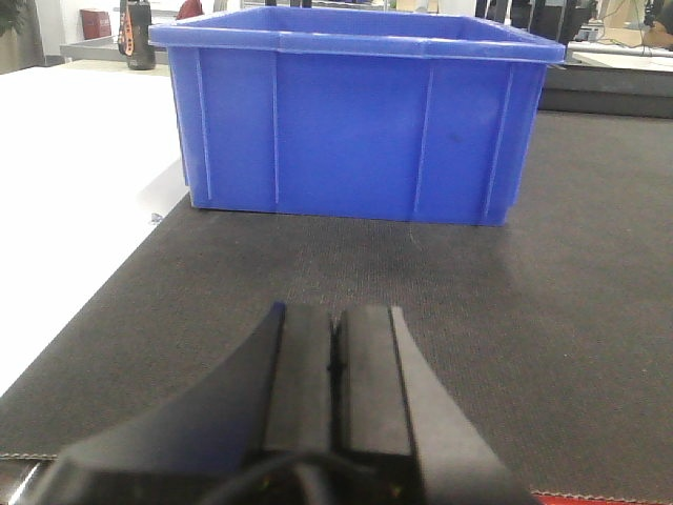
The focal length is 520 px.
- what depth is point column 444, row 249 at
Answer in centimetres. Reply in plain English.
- The camera is separated from point column 444, row 249 by 46 cm.
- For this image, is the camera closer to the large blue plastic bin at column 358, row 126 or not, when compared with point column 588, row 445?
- no
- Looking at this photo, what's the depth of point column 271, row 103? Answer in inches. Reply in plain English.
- In this image, the depth of point column 271, row 103 is roughly 18 in.
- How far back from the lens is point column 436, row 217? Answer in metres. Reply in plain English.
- Along the camera's viewing axis, point column 436, row 217 is 0.51 m out.
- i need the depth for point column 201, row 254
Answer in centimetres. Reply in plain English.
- The z-distance from the camera to point column 201, row 254 is 44 cm.
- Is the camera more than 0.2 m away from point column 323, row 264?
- yes
